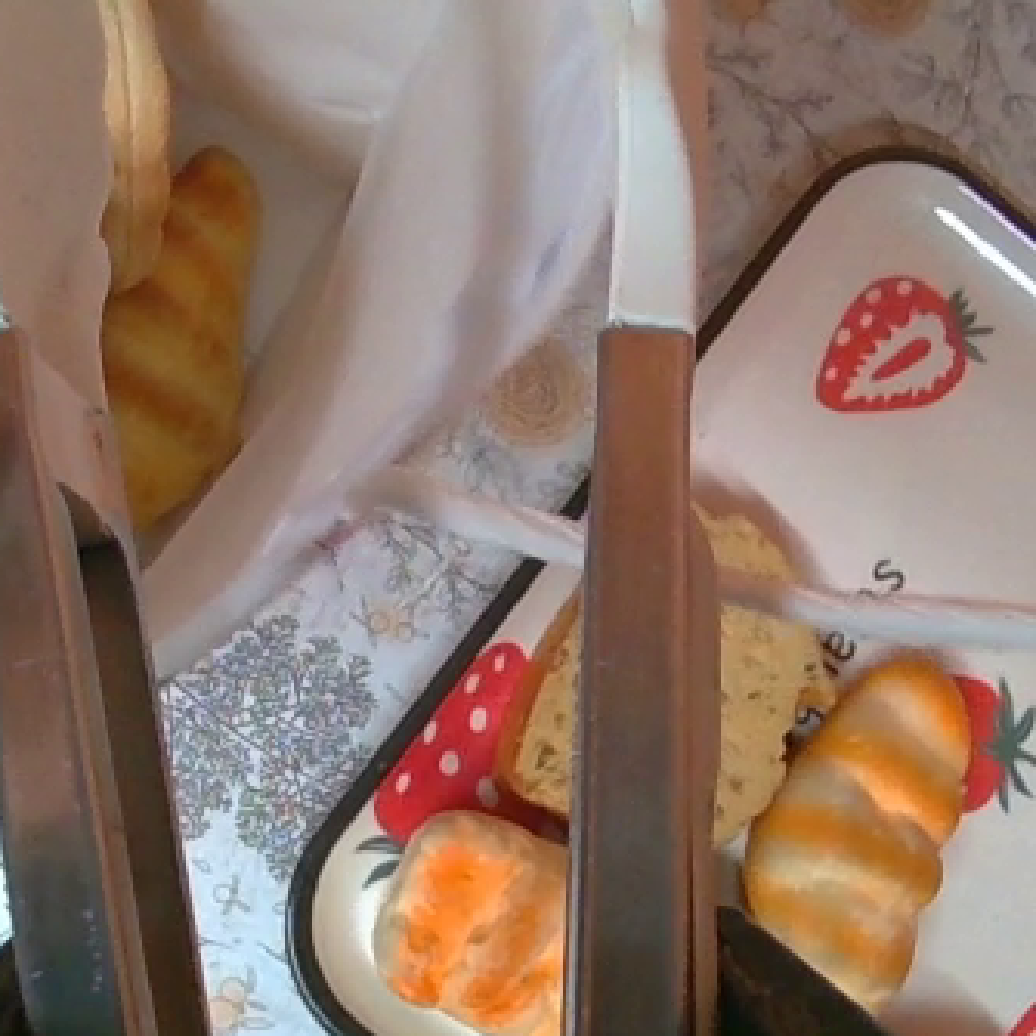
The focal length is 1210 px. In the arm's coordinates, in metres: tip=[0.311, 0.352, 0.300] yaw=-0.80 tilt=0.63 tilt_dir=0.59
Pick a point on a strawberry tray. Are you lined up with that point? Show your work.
Strawberry tray: at (944, 415)
Going straight down, the gripper lands at: (257, 804)
Error right in the image ≈ 0.237 m
Error up in the image ≈ 0.127 m
Image right, in the arm's axes = (cos(yaw), sin(yaw)) = (cos(-0.80), sin(-0.80)) = (0.697, -0.717)
Image up, in the arm's axes = (-sin(yaw), cos(yaw)) = (0.717, 0.697)
Move = error right × image right + error up × image up = 0.237 × (0.697, -0.717) + 0.127 × (0.717, 0.697) = (0.256, -0.081) m
New position = tip + move = (0.311, 0.352) + (0.256, -0.081) = (0.567, 0.271) m
Length of the move = √(0.256² + (-0.081)²) = 0.269 m
Lined up (within 0.02 m)? 0.269 ≥ 0.02, so no
